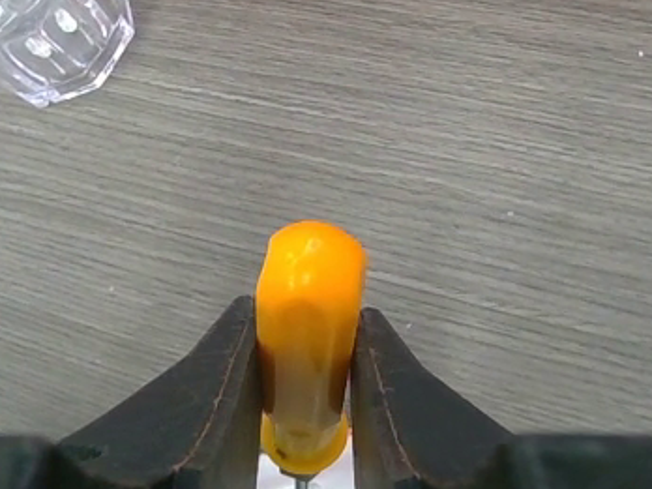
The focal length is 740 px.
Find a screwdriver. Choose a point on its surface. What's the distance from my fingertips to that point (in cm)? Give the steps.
Where the fingertips would meet: pixel (305, 322), depth ≈ 14.9 cm
Screwdriver: pixel (313, 266), depth ≈ 10.7 cm
Forward = object depth - fingertip depth = 10.7 - 14.9 = -4.2 cm
Right of the fingertips ≈ 0.2 cm
Down from the fingertips ≈ -1.3 cm
Total distance = √(forward² + right² + down²) = √((-4.2)² + 0.2² + (-1.3)²) = 4.4 cm
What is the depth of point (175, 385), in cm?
10.0
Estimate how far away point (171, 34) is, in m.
0.284
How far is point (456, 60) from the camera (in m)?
0.256
